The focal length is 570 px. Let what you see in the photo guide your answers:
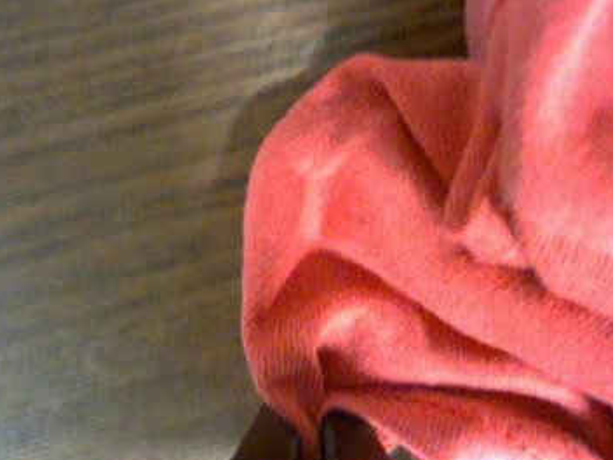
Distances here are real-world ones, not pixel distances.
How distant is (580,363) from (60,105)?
3.34 inches

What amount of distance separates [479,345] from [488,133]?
0.031 meters

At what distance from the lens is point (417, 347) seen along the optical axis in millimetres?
85

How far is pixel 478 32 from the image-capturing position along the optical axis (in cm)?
8.2

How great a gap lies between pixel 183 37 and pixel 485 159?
4.8 centimetres

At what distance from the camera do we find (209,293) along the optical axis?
0.093m

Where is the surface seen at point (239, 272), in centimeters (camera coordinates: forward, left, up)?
(9.3, 1.1, -0.7)

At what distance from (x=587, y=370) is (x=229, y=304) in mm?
55

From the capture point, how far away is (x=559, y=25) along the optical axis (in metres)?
0.068

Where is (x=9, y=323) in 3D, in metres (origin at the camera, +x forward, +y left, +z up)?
(0.090, 0.047, -0.015)

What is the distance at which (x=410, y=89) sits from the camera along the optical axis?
0.268ft

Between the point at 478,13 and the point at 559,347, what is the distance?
0.050 meters

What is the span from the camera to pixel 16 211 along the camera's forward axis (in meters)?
0.087

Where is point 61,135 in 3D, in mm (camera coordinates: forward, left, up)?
(86, 37, 14)

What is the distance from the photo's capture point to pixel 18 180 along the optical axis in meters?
0.086

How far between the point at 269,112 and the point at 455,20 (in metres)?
0.033

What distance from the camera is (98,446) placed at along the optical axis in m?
0.097

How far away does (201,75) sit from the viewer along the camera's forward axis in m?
0.086
